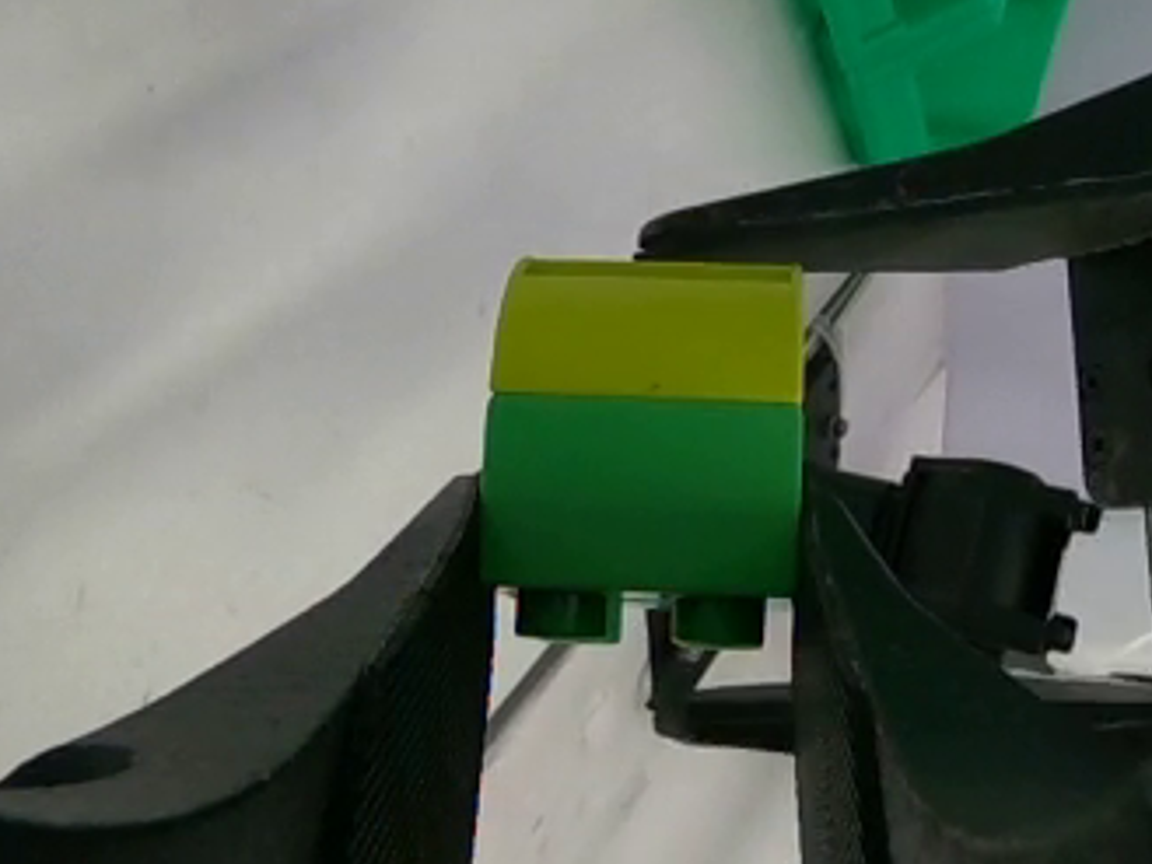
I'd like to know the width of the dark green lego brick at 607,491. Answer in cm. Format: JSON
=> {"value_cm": 1.8}
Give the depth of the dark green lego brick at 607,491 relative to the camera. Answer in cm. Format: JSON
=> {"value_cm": 13.2}
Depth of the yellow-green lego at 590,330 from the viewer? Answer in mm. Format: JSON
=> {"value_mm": 137}
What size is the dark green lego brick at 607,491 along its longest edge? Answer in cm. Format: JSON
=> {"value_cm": 3.0}
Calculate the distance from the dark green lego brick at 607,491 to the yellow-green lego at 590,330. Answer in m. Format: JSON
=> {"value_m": 0.016}
